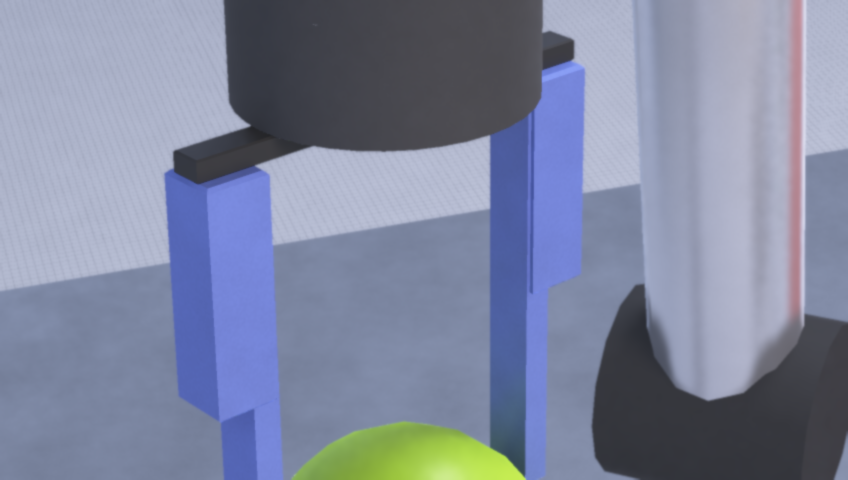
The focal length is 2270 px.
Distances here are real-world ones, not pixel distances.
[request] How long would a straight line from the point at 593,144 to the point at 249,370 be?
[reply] Approximately 239.8 cm.
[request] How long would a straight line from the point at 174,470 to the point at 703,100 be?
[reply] Approximately 50.7 cm.
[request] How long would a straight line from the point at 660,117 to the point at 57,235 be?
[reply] Approximately 202.6 cm.
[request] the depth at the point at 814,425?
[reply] Approximately 85.7 cm.
